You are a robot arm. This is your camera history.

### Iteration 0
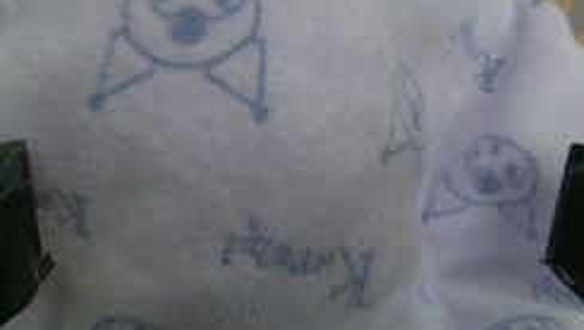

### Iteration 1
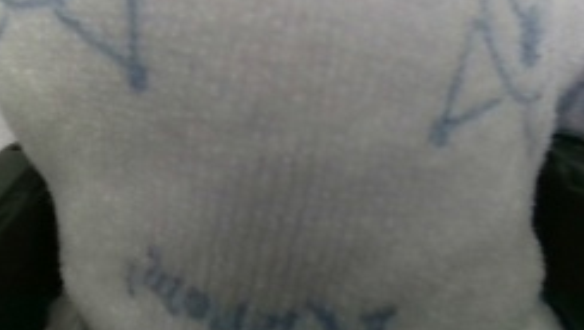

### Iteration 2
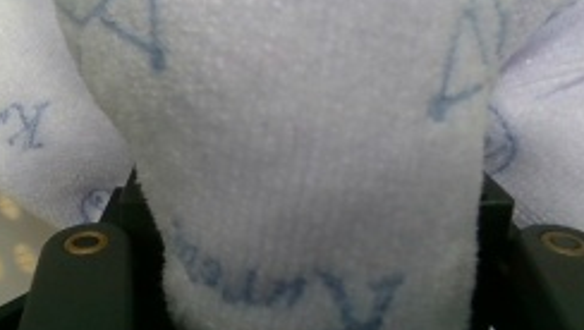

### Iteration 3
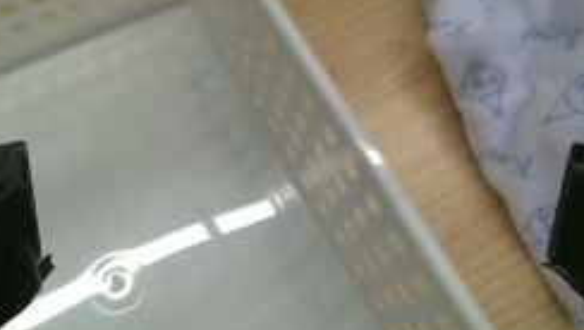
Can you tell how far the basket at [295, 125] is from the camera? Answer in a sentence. I'd say 221 millimetres.
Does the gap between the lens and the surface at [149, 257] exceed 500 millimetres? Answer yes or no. No
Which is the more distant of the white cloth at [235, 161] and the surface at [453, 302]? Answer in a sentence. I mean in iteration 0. The surface at [453, 302] is farther.
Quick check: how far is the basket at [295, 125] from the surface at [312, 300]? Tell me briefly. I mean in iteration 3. About 80 millimetres, straight-line.
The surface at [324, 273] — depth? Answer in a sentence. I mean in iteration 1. The camera is 62 millimetres from the surface at [324, 273].
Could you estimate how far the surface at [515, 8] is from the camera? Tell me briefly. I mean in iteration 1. Roughly 62 millimetres.
